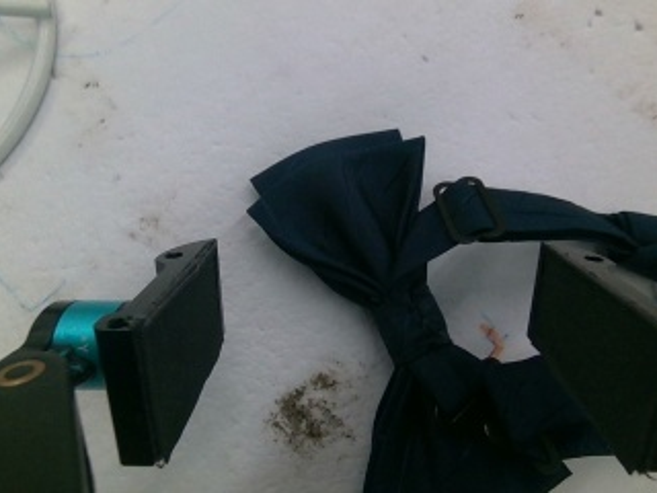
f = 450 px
In camera coordinates, pixel (27, 220) has a depth of 5.4 inches.
Comparing how far pixel (83, 339) and pixel (452, 97) are from the camera, the farther is pixel (452, 97).
Of pixel (561, 459) and pixel (345, 68), the one nearer the lens is pixel (561, 459).
